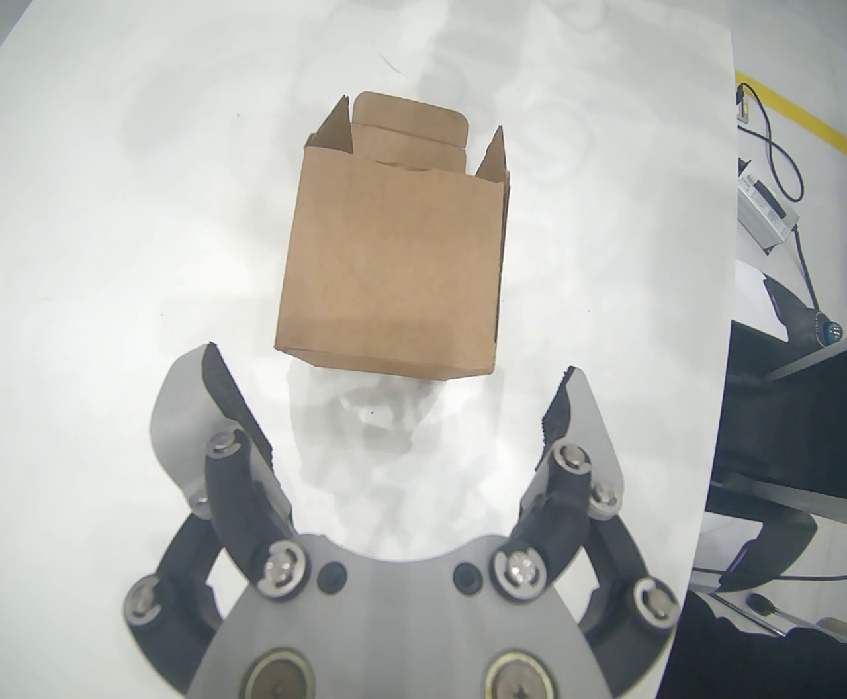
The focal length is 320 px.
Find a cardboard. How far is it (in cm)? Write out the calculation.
Pixel: (395, 261)
Edge pixels: (292, 223), (502, 247)
Span in the image = sqrt((502 - 292)^2 + (247 - 223)^2) = 211 px
Real span: about 8.2 cm
Depth = focal length * real span / span in the image = 320 * 8.2 / 211 = 12.4 cm
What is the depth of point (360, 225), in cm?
11.9
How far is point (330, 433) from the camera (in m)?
0.187
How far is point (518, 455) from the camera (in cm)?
19.9
